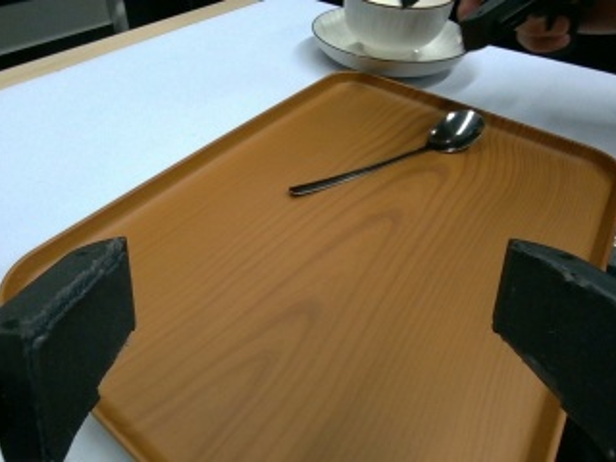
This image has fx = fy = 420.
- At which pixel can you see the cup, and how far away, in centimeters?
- (395, 27), 43.4 cm
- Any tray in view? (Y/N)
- Y
